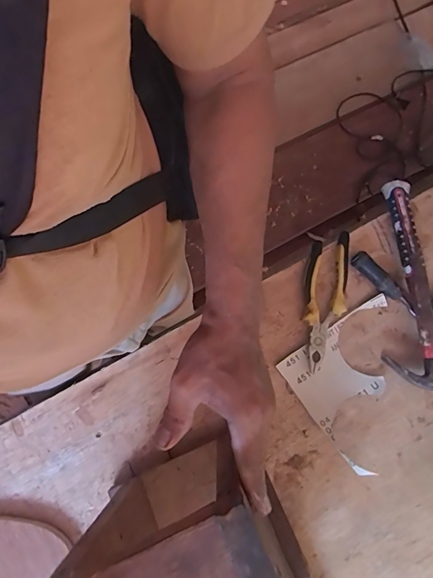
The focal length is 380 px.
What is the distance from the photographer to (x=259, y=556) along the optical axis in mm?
253

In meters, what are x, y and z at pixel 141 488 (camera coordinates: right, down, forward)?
(-0.102, 0.268, 0.506)

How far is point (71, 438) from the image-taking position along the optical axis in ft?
1.784

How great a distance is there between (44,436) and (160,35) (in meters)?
0.527

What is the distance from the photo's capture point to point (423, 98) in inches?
56.94

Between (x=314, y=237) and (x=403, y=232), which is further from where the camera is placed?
(x=314, y=237)

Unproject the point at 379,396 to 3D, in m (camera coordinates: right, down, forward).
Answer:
(0.240, 0.157, 0.550)

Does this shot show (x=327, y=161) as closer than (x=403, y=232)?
No

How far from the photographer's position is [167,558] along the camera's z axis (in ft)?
0.855

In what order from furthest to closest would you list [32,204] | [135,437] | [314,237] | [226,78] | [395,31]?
[395,31], [314,237], [135,437], [226,78], [32,204]

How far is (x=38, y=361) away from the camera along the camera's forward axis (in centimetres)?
27.7

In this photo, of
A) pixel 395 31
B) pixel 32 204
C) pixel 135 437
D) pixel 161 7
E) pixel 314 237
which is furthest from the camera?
pixel 395 31

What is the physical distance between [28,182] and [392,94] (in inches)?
64.43

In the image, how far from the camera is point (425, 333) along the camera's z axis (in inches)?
20.99

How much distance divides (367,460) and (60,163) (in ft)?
1.789

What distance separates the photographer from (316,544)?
1.675 ft

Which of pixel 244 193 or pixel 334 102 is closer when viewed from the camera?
pixel 244 193

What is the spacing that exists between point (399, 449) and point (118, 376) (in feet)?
1.376

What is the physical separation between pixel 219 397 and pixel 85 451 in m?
0.341

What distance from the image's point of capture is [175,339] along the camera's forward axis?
570 millimetres

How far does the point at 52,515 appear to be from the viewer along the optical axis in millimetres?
523

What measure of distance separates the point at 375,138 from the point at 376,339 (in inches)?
43.22

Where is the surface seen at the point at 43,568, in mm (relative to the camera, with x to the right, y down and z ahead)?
(-225, 364, 489)
